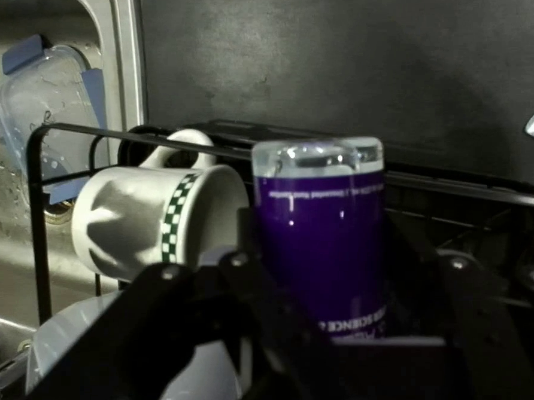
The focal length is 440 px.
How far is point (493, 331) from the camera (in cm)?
9.0
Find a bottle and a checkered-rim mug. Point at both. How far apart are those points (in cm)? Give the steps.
Bottle: at (318, 176), depth ≈ 14.1 cm
Checkered-rim mug: at (154, 211), depth ≈ 24.6 cm
Difference across the image ≈ 7.6 cm
Depth difference = 24.6 − 14.1 = 10.5 cm
Distance = √(difference across the image² + depth difference²) = √(7.6² + 10.5²) = 13.0 cm
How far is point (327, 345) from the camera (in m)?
0.084
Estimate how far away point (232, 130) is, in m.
0.344
